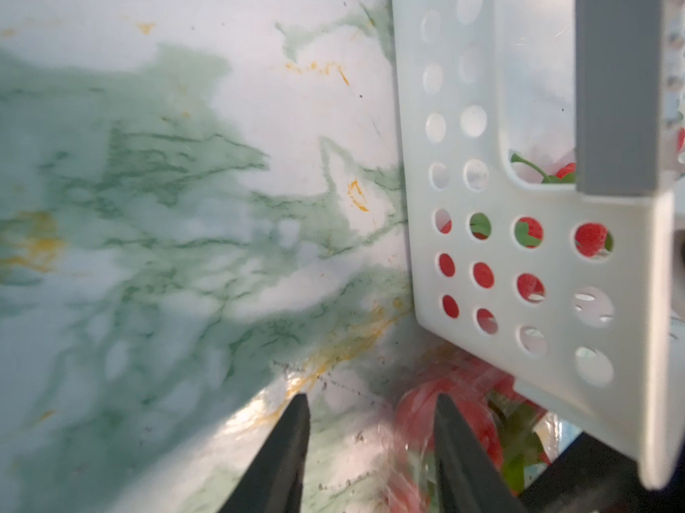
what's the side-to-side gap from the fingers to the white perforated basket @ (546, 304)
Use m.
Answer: right 0.05 m
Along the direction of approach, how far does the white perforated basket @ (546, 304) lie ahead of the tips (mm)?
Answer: 11 mm
